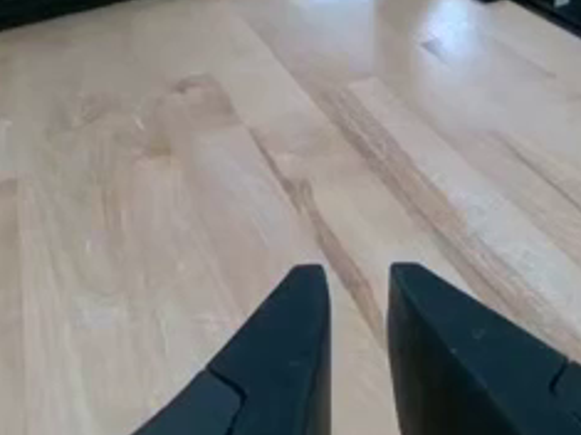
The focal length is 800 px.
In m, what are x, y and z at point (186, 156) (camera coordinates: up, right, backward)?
(0.036, -0.061, -0.470)

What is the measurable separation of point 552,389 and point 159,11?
64.9cm

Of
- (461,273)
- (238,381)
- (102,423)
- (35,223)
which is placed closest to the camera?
(238,381)

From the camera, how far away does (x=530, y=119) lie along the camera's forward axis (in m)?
0.447

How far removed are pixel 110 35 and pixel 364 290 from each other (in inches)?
15.37

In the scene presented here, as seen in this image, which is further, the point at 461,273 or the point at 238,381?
the point at 461,273

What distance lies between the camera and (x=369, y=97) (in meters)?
0.496

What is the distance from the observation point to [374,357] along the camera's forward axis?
0.320m

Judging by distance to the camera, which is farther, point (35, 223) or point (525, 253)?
point (35, 223)

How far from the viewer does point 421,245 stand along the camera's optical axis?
372 millimetres

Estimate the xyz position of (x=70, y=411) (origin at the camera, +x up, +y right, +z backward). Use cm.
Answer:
(-7.6, -8.7, -32.0)

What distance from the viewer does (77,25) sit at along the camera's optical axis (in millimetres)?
675

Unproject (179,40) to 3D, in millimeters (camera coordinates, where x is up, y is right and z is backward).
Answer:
(139, -87, -616)

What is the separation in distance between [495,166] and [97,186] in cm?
22.0

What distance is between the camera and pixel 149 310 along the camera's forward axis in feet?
1.186

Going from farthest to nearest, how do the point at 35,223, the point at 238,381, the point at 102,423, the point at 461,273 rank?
the point at 35,223
the point at 461,273
the point at 102,423
the point at 238,381

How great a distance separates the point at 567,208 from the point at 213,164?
19.2cm

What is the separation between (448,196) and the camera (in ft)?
1.314

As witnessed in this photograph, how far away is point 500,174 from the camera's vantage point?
41.0 centimetres

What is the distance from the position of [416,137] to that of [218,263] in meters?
0.141

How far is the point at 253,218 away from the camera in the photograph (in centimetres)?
40.7

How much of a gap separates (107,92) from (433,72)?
8.89 inches

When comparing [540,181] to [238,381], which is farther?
[540,181]
